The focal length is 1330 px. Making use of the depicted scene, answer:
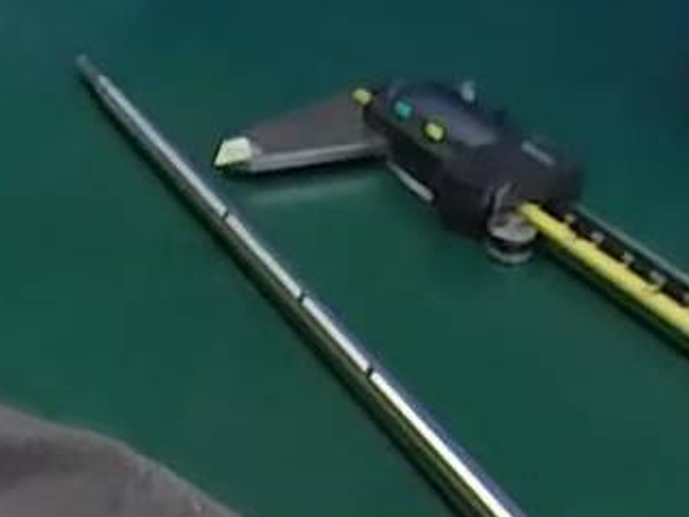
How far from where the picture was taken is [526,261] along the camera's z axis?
1.063 ft

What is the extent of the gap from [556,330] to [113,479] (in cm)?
12.4

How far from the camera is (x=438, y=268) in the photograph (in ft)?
1.090

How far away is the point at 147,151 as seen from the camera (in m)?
0.350

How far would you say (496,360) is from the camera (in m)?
0.314

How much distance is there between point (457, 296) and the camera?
327 mm

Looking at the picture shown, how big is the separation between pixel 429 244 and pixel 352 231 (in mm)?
23

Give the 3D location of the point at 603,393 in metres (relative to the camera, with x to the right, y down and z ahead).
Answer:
(0.056, 0.030, 0.299)

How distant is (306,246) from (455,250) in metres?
0.041

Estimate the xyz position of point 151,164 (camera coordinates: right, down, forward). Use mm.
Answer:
(-51, -25, 349)

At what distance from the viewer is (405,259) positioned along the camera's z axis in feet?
1.109

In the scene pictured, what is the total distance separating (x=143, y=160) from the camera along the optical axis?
13.89 inches

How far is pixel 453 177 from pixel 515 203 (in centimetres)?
1.6

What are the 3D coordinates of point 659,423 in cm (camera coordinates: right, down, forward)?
(6.6, 3.5, 28.9)

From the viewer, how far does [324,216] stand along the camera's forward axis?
1.153ft

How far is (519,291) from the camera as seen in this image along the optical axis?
0.321 metres
